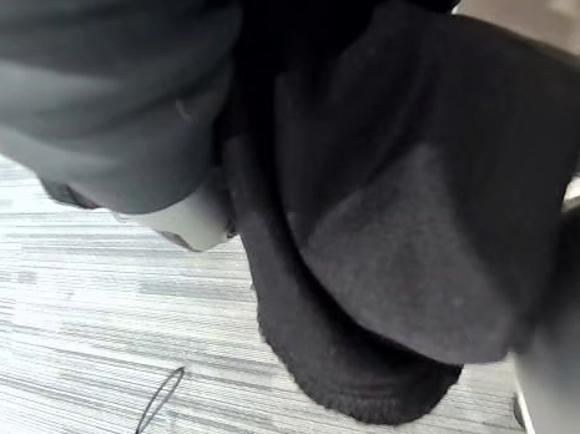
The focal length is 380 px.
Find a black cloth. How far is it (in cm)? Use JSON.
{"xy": [402, 156], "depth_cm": 7.0}
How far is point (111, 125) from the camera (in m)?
0.07
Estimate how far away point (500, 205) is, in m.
0.07
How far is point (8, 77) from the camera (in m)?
0.06
